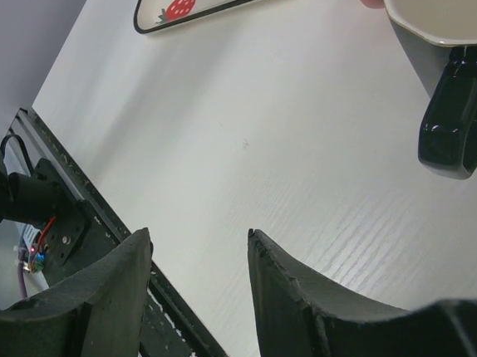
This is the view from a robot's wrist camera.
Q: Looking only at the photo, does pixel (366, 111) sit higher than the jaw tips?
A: Yes.
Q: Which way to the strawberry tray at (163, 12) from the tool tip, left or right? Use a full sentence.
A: The side of the gripper that the strawberry tray is on is the left.
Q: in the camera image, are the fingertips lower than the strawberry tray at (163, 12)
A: Yes.
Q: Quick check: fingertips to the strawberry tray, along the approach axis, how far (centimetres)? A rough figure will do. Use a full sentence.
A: The remaining forward travel before the fingers are even with the strawberry tray is 39 centimeters.
